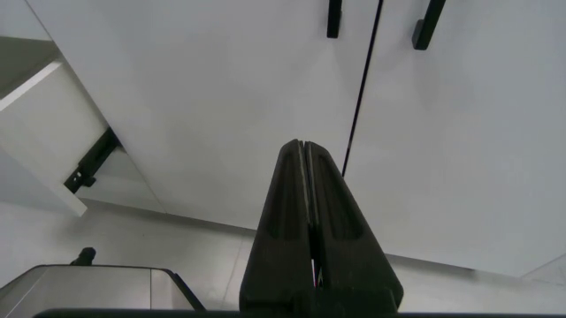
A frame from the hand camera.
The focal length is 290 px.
| the spot at 61,89 distance to camera | 36.2 centimeters |
| the spot at 532,105 distance to camera | 26.9 centimeters |
| the spot at 239,92 distance to camera | 32.5 centimeters |
| the spot at 443,210 distance to camera | 43.0 centimeters |
